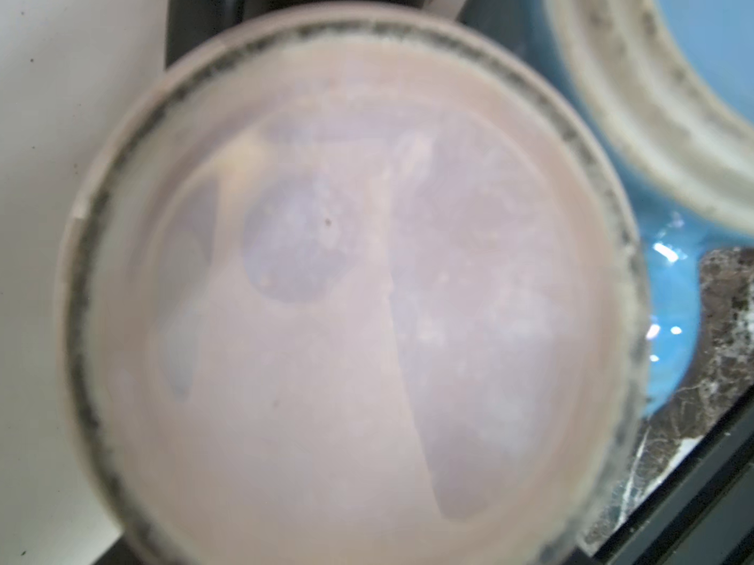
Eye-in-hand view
1. Give the distance from the end effector fingertips to the mug @ (x=690, y=31).
It's 10.3 cm.
